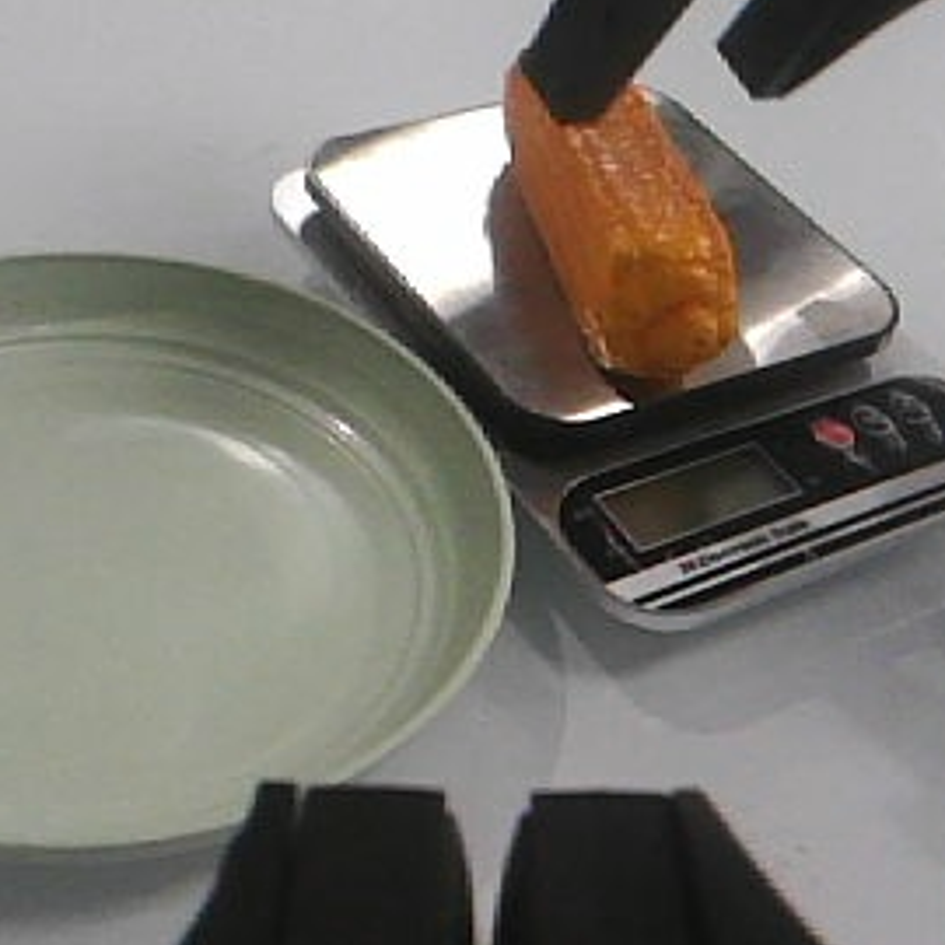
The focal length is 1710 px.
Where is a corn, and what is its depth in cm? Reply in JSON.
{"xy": [621, 211], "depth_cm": 44.0}
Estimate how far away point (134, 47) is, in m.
0.613
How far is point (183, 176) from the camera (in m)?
0.558
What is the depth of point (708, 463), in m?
0.453
